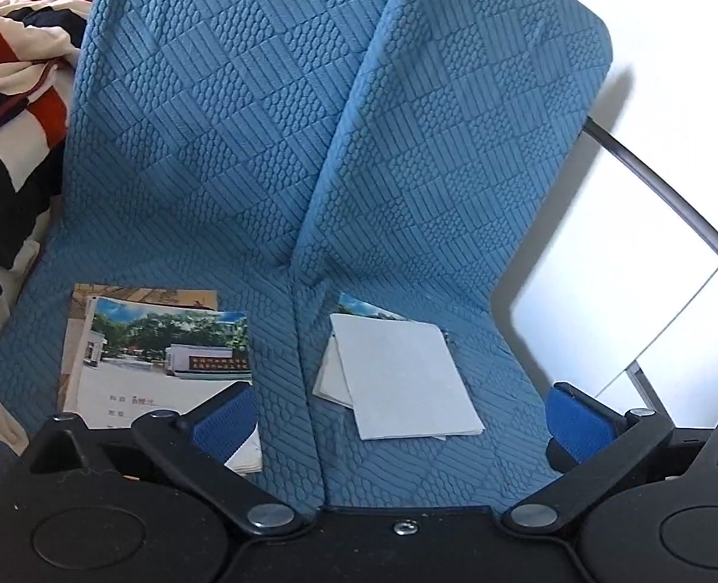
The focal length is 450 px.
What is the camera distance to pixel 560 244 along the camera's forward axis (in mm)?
748

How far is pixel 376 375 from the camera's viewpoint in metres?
0.574

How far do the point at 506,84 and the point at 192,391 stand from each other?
0.537 m

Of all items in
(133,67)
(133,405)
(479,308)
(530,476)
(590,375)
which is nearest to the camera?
(133,405)

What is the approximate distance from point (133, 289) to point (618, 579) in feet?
1.875

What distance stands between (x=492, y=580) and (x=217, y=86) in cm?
56.5

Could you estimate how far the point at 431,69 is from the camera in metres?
0.510

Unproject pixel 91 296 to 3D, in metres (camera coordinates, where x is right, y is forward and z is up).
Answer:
(-0.326, 0.477, -0.008)

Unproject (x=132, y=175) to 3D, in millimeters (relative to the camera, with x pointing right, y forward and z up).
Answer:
(-309, 541, 152)

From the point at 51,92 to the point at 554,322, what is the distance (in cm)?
90.9

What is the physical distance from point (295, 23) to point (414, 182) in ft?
0.889

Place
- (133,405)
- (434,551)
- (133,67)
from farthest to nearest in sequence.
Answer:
(133,67) > (133,405) > (434,551)

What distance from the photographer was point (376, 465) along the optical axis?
476 mm

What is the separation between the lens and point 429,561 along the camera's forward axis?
5.2 centimetres

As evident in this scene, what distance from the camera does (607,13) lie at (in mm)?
612

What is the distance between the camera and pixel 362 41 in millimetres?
489

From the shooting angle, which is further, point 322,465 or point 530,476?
point 530,476

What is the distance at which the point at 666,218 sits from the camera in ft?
1.839

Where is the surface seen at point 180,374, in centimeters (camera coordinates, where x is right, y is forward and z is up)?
(-18.1, 42.4, -8.3)

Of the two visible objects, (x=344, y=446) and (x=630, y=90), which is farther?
(x=630, y=90)

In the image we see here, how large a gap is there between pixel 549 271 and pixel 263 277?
1.645 ft

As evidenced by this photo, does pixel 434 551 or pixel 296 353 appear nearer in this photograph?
pixel 434 551

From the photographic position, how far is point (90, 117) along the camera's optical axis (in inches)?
18.43
